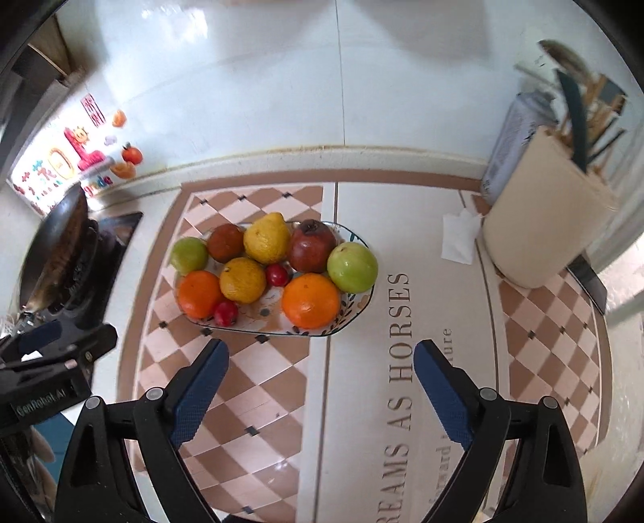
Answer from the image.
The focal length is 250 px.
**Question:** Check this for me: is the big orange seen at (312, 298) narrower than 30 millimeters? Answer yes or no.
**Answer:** No

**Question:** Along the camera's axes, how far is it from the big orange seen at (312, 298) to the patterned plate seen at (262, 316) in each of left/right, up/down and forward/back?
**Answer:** Left: 63 millimeters, down: 28 millimeters and forward: 43 millimeters

